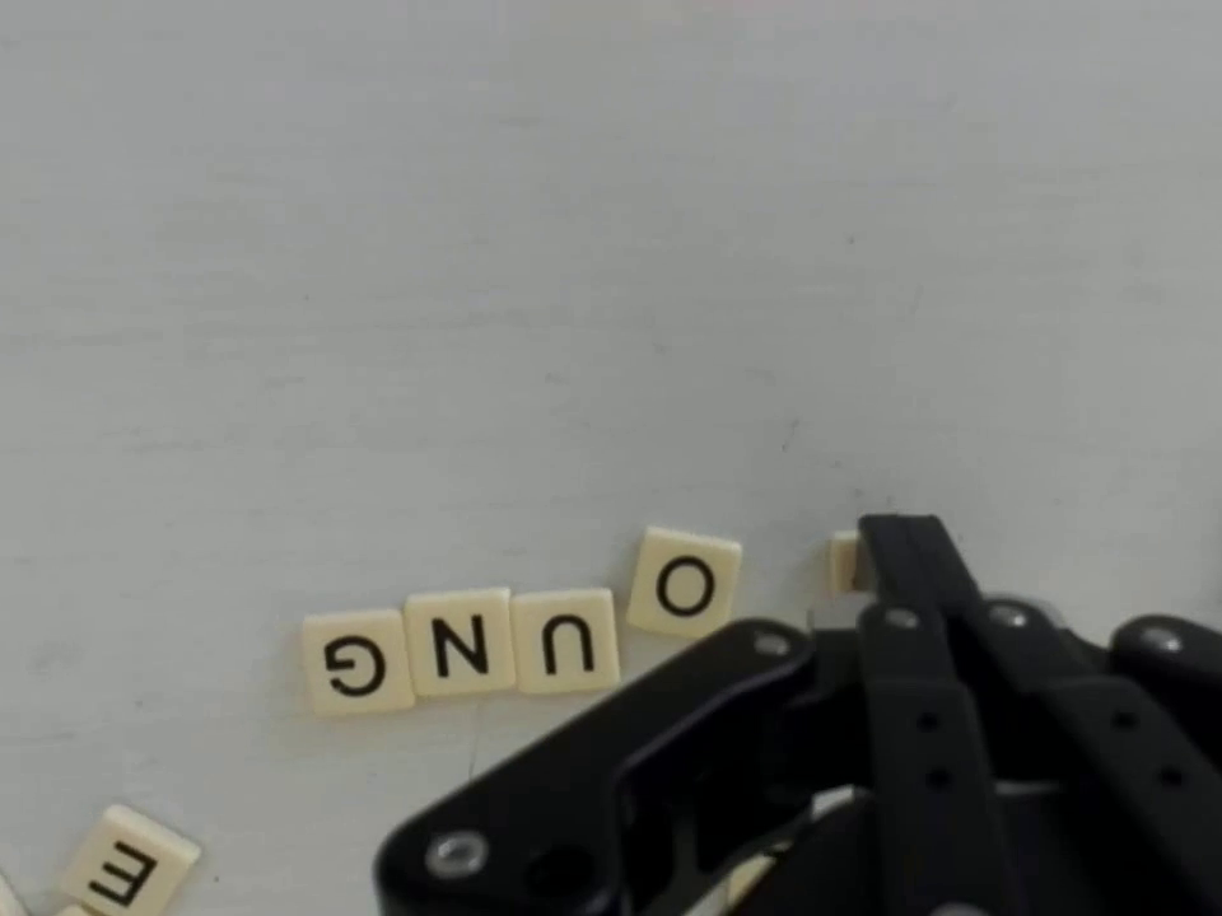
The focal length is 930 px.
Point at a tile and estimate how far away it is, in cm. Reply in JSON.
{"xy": [357, 663], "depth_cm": 17.2}
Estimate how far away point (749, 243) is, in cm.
16.4
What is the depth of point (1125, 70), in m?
0.16
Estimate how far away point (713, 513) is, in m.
0.17
